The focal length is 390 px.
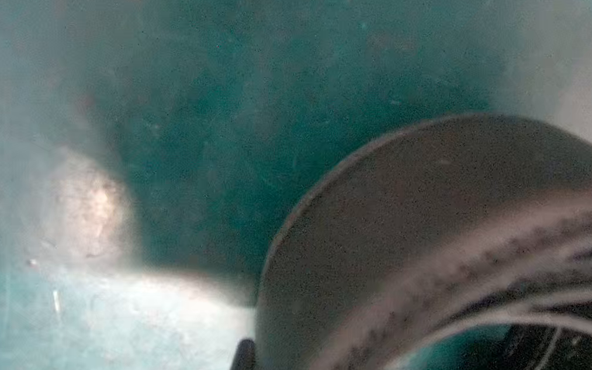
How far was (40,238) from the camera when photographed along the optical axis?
8.4 centimetres

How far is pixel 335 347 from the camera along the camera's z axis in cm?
6.7

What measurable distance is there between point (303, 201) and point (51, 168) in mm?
55

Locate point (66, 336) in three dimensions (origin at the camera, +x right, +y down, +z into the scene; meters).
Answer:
(-0.058, 0.035, 0.099)

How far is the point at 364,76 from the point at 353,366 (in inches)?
1.97

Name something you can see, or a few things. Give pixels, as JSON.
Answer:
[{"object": "coil", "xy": [470, 200]}]

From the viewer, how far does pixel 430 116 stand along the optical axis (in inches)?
3.43

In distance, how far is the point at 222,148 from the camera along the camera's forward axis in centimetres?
8.2

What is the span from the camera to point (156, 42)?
6.9 centimetres

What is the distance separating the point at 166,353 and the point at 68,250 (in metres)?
0.04

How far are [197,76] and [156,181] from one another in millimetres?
24

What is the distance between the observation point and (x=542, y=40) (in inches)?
3.28

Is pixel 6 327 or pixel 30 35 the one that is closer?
pixel 30 35

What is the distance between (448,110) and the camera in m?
0.09

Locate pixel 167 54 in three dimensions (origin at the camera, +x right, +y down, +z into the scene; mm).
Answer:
(-24, -23, 71)

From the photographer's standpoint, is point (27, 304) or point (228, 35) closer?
point (228, 35)

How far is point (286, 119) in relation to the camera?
0.08 meters
